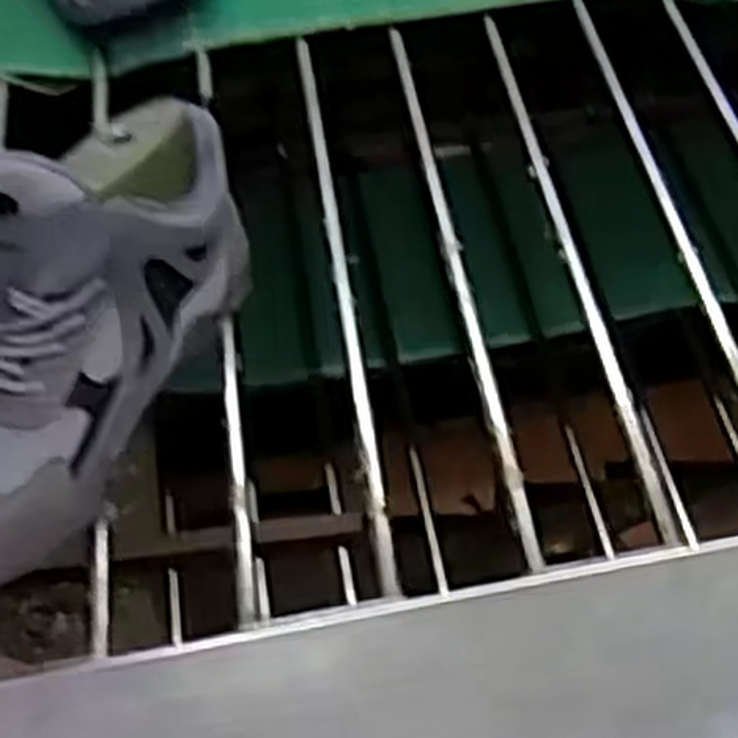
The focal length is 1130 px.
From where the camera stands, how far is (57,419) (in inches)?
22.11

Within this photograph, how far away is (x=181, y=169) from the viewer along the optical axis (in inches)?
24.50

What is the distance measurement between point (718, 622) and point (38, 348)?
339mm

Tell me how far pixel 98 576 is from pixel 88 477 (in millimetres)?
49

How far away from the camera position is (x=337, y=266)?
716 mm

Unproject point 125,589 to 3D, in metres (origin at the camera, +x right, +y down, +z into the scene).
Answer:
(-0.172, 0.160, 0.823)

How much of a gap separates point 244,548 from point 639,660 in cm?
21.3

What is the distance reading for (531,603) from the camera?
48.0 cm

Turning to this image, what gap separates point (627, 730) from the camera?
1.457 ft

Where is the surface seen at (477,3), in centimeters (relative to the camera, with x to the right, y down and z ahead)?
(8.5, -27.1, 88.8)

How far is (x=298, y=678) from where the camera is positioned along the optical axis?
47.6 cm

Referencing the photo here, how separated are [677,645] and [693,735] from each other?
41mm

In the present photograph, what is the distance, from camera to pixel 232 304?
66.9 cm

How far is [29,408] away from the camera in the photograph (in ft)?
1.831

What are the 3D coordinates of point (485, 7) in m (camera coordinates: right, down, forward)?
(0.091, -0.269, 0.888)

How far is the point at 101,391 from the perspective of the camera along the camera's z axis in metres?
0.578
